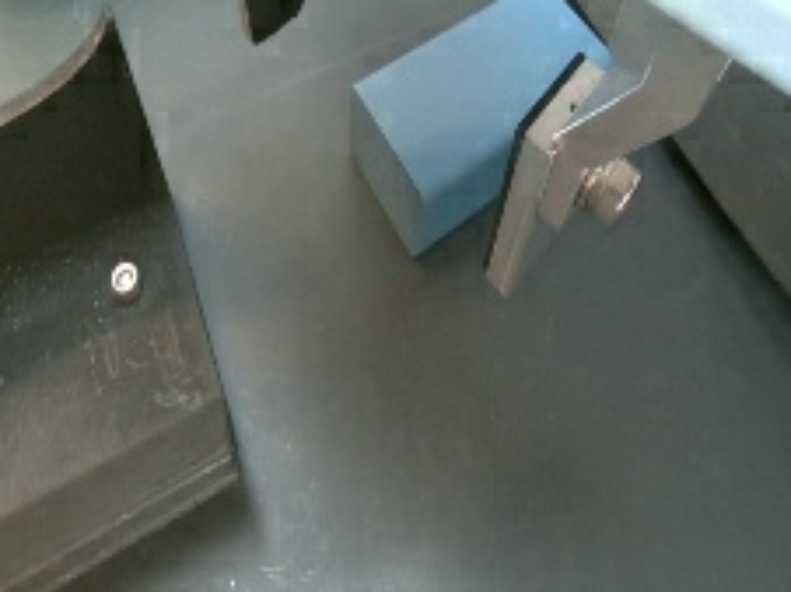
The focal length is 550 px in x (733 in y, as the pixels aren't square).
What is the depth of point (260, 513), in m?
0.18
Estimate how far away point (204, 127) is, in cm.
24.4
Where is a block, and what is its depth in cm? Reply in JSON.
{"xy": [435, 127], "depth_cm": 20.6}
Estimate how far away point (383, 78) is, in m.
0.22
